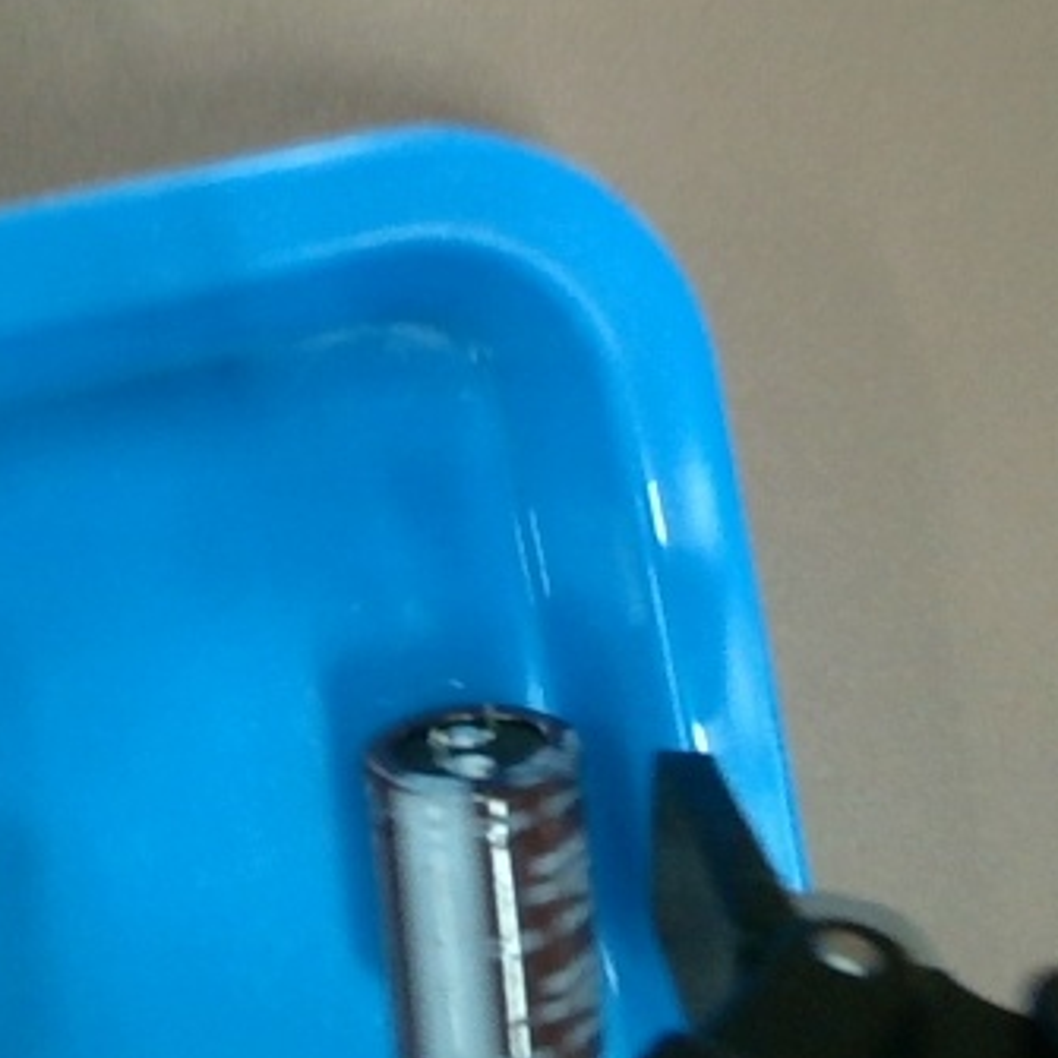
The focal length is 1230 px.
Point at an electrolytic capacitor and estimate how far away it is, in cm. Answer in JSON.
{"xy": [475, 787], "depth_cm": 15.6}
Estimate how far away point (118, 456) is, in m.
0.171
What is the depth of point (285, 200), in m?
0.141
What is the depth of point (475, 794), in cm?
15.6
